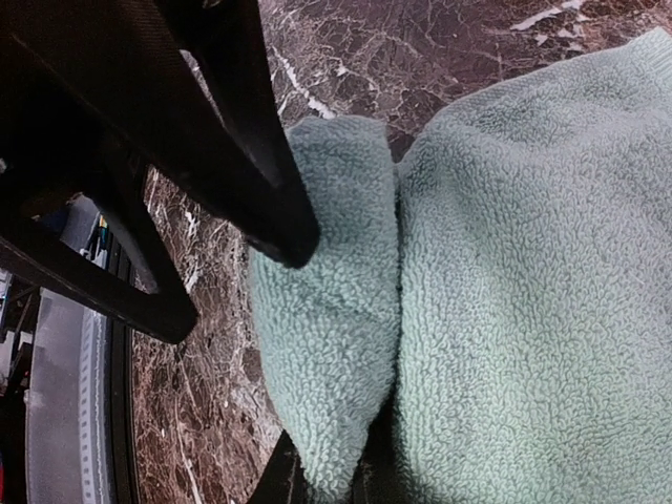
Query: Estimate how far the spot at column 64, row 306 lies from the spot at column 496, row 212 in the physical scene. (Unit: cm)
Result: 52.7
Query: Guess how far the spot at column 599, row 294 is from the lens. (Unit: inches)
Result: 2.6
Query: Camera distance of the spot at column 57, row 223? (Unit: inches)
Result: 23.0
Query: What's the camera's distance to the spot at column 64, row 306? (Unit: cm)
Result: 40.7
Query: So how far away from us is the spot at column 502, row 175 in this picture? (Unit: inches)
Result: 3.5
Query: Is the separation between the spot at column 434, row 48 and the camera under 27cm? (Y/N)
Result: Y.
